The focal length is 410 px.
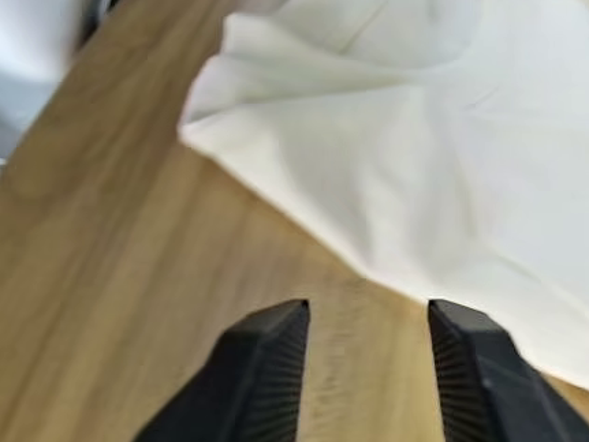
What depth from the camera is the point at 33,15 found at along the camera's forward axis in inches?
5.74

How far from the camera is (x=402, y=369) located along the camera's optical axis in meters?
0.111

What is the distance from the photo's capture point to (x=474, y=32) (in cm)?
17.7

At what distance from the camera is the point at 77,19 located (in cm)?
15.2

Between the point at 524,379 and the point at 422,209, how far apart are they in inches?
3.12

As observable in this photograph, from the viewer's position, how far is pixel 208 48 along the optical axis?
154mm

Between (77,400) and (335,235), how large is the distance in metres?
0.078

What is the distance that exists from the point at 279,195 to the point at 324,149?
0.021 meters

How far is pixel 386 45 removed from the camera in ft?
0.537

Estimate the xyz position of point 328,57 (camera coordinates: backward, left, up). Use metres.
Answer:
(-0.150, -0.012, 0.055)

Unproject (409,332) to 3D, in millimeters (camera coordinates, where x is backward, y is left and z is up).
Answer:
(-117, -34, -33)

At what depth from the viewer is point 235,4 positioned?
0.166 metres

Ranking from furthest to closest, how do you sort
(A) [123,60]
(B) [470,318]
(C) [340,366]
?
(A) [123,60], (C) [340,366], (B) [470,318]

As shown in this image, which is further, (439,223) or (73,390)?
(439,223)

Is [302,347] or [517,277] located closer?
[302,347]

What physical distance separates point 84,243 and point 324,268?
6.6cm

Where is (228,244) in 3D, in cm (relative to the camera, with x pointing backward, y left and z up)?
(-12.2, 1.9, -0.7)

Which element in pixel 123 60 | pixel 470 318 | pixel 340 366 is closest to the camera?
pixel 470 318

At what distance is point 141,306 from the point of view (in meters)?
0.111

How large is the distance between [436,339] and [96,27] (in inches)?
5.89

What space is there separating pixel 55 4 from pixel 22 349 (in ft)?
0.353

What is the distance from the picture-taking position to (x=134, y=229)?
121 mm
